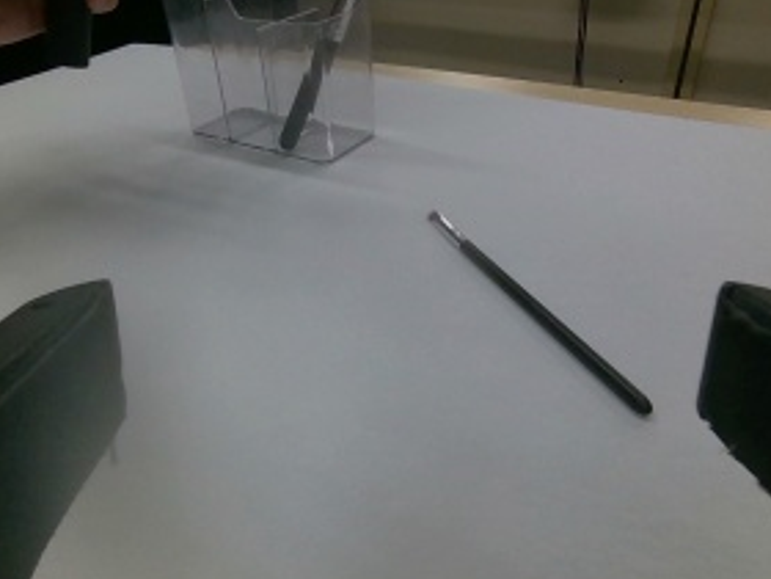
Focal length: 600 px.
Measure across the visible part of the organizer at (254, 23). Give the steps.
True span ~ 12.9 cm
Opposite edges: (180, 67), (370, 67)
Span in pixels = 370 - 180 = 190 px
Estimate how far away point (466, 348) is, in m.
0.227
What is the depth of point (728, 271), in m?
0.254
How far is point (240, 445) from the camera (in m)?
0.196
